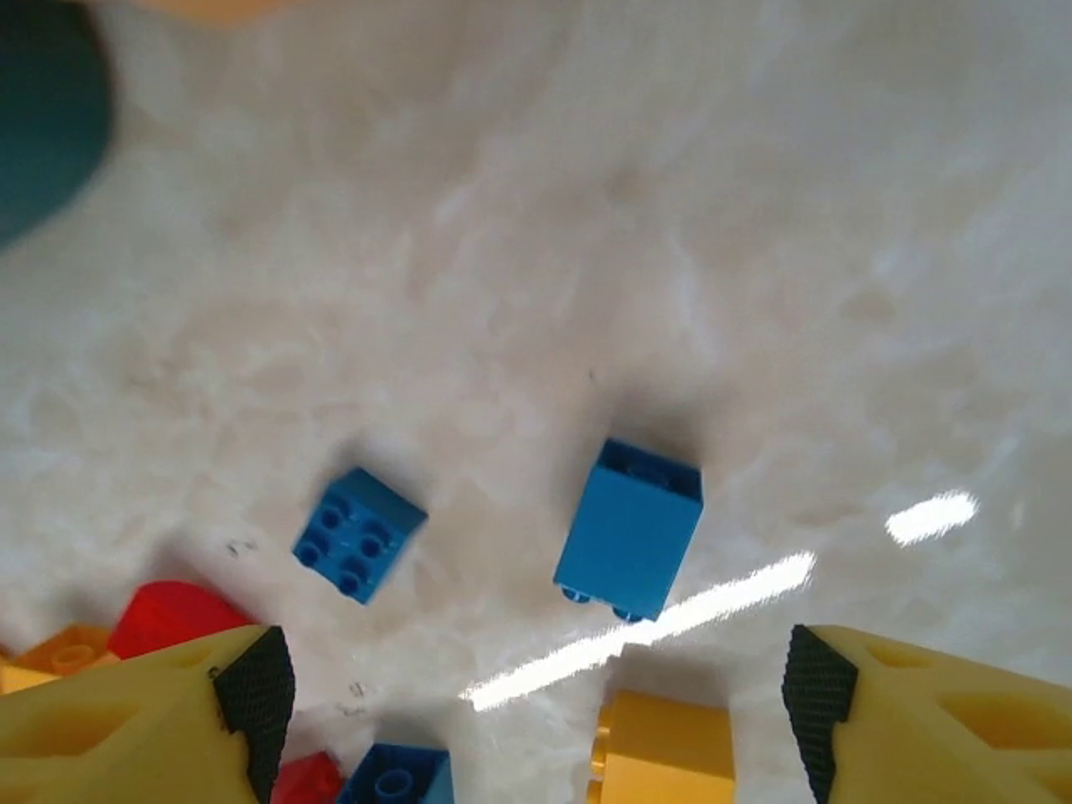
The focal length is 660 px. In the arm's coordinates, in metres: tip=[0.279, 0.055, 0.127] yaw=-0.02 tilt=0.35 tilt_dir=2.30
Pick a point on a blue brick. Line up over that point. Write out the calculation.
Blue brick: at (628, 526)
Going straight down, the gripper lands at: (617, 475)
Offset right in the picture ≈ 0.003 m
Offset up in the picture ≈ -0.015 m
Picture right, in the arm's axes = (cos(yaw), sin(yaw)) = (cos(-0.02), sin(-0.02)) = (1.000, -0.020)
Picture up, in the arm's axes = (-sin(yaw), cos(yaw)) = (0.020, 1.000)
Move = offset right × picture right + offset up × picture up = 0.003 × (1.000, -0.020) + (-0.015) × (0.020, 1.000) = (0.003, -0.015) m
Target = tip + move = (0.279, 0.055) + (0.003, -0.015) = (0.282, 0.040) m
Length of the move = √(0.003² + (-0.015)²) = 0.015 m
Lined up to begin with (within 0.02 m)? 0.015 < 0.02, so yes
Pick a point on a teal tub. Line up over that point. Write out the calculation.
Teal tub: at (42, 118)
Going straight down, the gripper lands at: (617, 475)
Offset right in the picture ≈ -0.172 m
Offset up in the picture ≈ 0.101 m
Picture right, in the arm's axes = (cos(yaw), sin(yaw)) = (cos(-0.02), sin(-0.02)) = (1.000, -0.020)
Picture up, in the arm's axes = (-sin(yaw), cos(yaw)) = (0.020, 1.000)
Move = offset right × picture right + offset up × picture up = -0.172 × (1.000, -0.020) + 0.101 × (0.020, 1.000) = (-0.170, 0.104) m
Target = tip + move = (0.279, 0.055) + (-0.170, 0.104) = (0.109, 0.159) m
Length of the move = √((-0.170)² + 0.104²) = 0.199 m
Lined up to begin with (within 0.02 m)? 0.199 ≥ 0.02, so no
